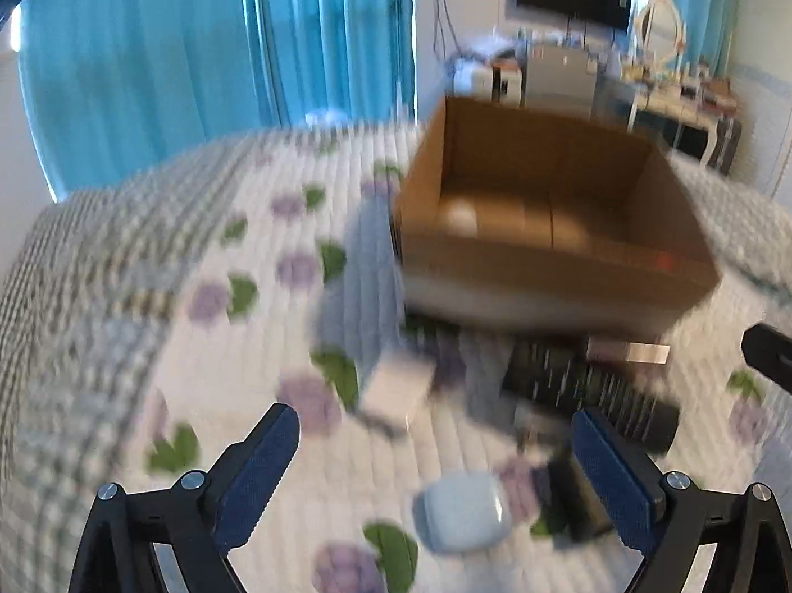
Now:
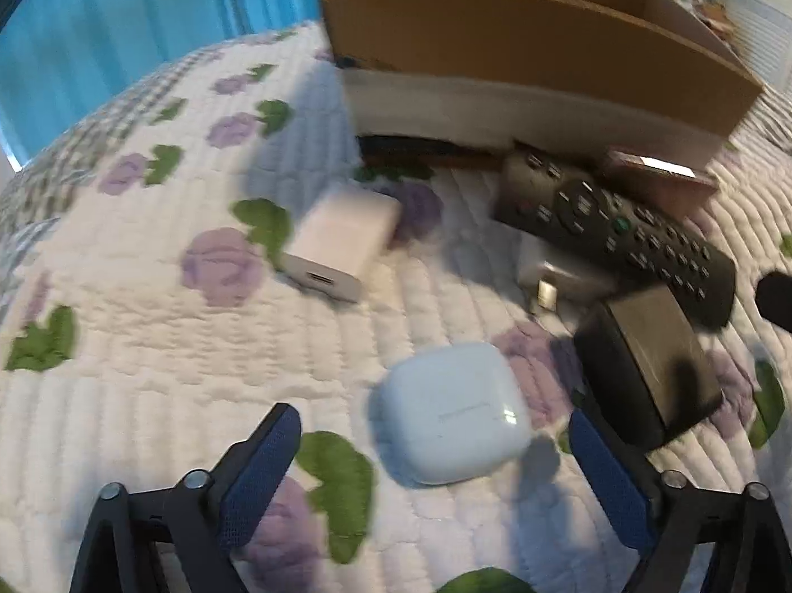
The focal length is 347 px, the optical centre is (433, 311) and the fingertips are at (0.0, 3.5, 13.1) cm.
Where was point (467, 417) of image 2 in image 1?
[474, 515]
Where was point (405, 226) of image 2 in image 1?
[438, 379]
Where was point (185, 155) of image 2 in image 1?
[259, 290]
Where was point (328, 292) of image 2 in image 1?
[386, 429]
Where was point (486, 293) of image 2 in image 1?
[491, 432]
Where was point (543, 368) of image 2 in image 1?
[524, 487]
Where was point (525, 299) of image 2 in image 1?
[518, 434]
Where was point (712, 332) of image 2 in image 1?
[658, 453]
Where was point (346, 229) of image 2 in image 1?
[400, 388]
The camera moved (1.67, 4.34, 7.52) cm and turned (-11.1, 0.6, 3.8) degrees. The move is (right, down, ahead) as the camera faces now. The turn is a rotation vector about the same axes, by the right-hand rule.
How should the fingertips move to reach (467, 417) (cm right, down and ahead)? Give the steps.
In image 1: (474, 515)
Lens distortion: too large to triangulate
Depth ~ 10.8 cm
Right of the camera = (x - centre x) * depth / focal length = (467 - 433) * 10.8 / 347 = 1.1 cm
Down from the camera = (y - centre y) * depth / focal length = (417 - 311) * 10.8 / 347 = 3.3 cm
From the fingertips = (right, down, depth) - fingertips = (1.1, 3.3, 10.8) - (0.0, 3.5, 13.1) = (1.1, -0.2, -2.3) cm
Between the fingers? yes
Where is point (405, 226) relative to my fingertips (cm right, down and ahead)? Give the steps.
In image 1: (438, 379)
Lens distortion: small
Corrected for the turn = (438, 379) rotated by (11.1, -0.6, -3.8) degrees = (437, 311)
Shift in y = 311 - 226 = 85 px
Pixels from centre = 311 - 311 = 0 px
Depth = (focal length * move down - pixels from centre * move ahead) / shift = (347 * 4.34 - 0 * 7.52) / 85 = (1505.98 - 0) / 85 = 1505.98 / 85 = 17.7 cm
Right of the camera ~ -1.5 cm
Down from the camera ~ -4.5 cm
From the fingertips = (right, down, depth) - fingertips = (-1.5, -4.5, 17.7) - (0.0, 3.5, 13.1) = (-1.5, -8.0, 4.6) cm
Between the fingers? no
